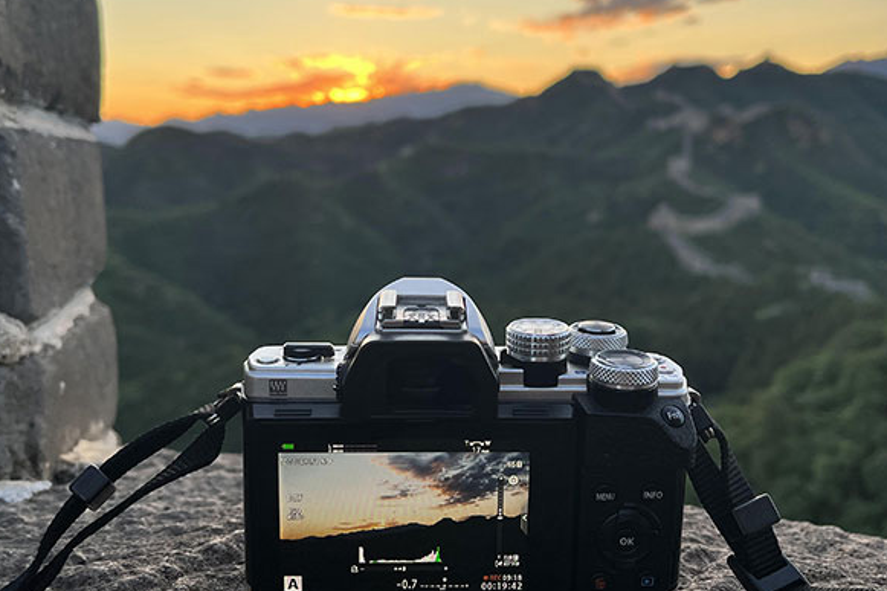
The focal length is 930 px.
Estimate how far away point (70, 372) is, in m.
0.34
